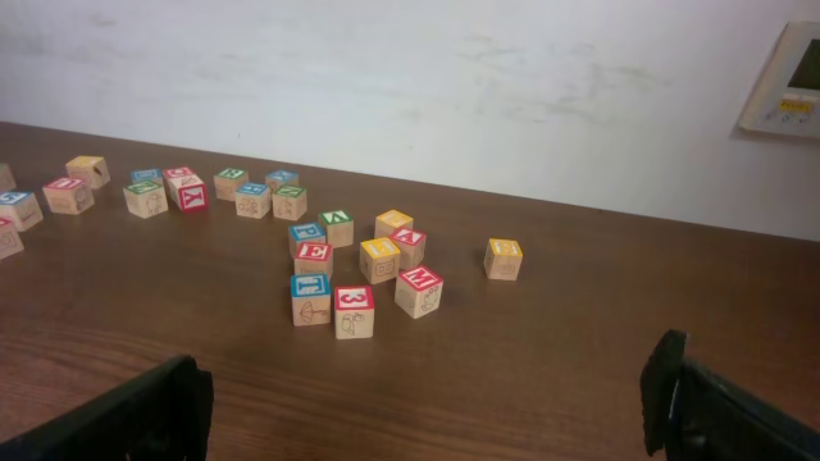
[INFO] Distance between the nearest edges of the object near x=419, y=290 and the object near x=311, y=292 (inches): 2.4 inches
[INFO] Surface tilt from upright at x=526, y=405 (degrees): 90 deg
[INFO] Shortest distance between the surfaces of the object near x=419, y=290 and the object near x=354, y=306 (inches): 1.3 inches
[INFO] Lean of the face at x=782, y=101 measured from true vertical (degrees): 2 deg
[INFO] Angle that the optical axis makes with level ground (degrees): 30 deg
